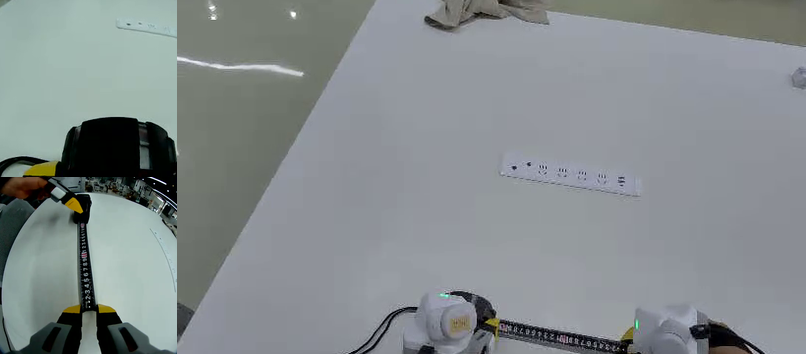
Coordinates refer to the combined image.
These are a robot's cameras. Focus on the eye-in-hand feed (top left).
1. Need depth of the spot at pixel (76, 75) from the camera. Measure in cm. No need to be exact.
Maybe 24 cm.
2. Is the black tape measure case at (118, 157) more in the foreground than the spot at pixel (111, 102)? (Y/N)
Y
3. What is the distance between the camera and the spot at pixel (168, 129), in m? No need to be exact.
0.17 m from the camera.
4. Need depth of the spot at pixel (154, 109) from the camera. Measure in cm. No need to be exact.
It's 20 cm away.
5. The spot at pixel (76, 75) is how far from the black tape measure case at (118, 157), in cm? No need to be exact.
Close to 18 cm.
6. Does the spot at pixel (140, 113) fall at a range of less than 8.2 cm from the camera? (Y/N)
N
